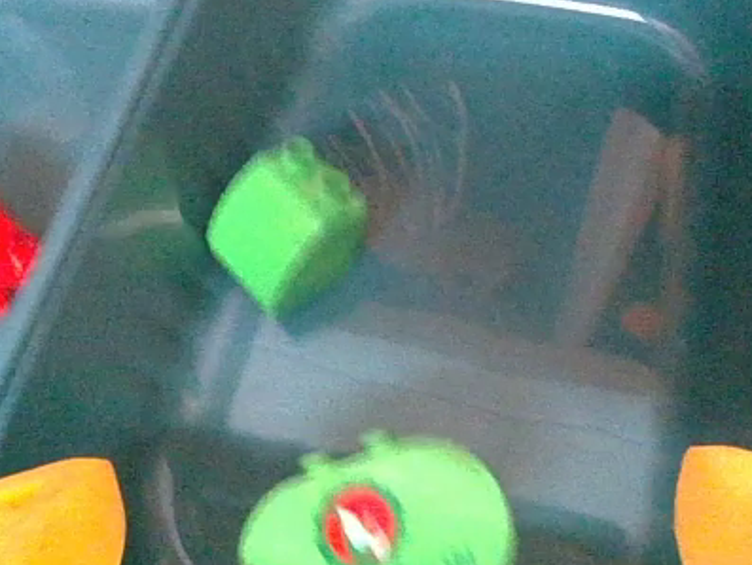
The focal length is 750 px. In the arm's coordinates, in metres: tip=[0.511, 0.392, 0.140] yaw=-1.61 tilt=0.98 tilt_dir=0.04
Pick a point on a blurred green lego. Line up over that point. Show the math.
Blurred green lego: pixel (370, 543)
Spot straight below the gripper: (440, 558)
Gap right in the picture ≈ -0.015 m
Gap up in the picture ≈ 0.003 m
Picture right, in the arm's axes = (cos(yaw), sin(yaw)) = (cos(-1.61), sin(-1.61)) = (-0.039, -0.999)
Picture up, in the arm's axes = (-sin(yaw), cos(yaw)) = (0.999, -0.039)
Move = gap right × picture right + gap up × picture up = -0.015 × (-0.039, -0.999) + 0.003 × (0.999, -0.039) = (0.004, 0.015) m
Goal = tip + move = (0.511, 0.392) + (0.004, 0.015) = (0.515, 0.407) m
Distance to move = √(0.004² + 0.015²) = 0.016 m
Lined up to begin with (within 0.02 m)? 0.016 < 0.02, so yes
